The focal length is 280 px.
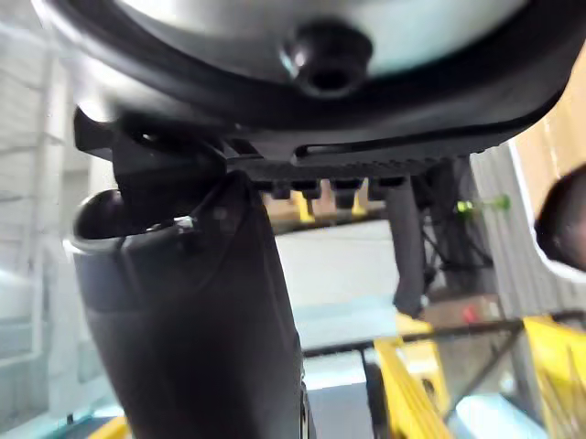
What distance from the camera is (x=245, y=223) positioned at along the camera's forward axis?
6.6 cm

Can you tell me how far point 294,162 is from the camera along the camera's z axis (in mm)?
71

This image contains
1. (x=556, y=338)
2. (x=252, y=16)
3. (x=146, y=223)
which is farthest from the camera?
(x=556, y=338)

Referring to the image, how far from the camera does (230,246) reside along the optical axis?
2.43 inches

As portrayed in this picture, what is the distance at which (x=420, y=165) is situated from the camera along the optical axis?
74 millimetres

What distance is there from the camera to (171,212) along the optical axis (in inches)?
2.45

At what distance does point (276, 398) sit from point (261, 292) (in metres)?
0.031

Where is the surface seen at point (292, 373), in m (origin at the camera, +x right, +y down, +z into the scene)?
(-0.002, 0.045, 0.082)

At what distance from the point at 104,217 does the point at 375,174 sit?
0.223 feet

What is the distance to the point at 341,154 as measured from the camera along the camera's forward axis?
6.7cm

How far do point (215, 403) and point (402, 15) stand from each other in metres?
0.083

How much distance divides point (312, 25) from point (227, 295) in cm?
5.3

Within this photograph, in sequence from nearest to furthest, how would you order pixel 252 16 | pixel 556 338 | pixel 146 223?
pixel 252 16
pixel 146 223
pixel 556 338

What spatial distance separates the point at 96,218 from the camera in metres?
0.060

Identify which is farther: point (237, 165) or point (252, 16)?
point (237, 165)

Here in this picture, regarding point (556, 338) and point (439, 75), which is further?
point (556, 338)

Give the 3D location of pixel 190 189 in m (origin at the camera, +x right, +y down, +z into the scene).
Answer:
(-0.024, -0.008, 0.063)

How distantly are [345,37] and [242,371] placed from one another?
0.071 metres

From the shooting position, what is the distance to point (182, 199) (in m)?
0.063

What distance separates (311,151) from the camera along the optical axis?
0.216 ft

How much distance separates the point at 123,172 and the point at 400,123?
5.8 cm

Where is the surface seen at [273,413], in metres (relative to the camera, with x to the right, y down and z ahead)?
(-0.007, 0.052, 0.076)

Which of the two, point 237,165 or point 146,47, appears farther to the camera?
point 237,165
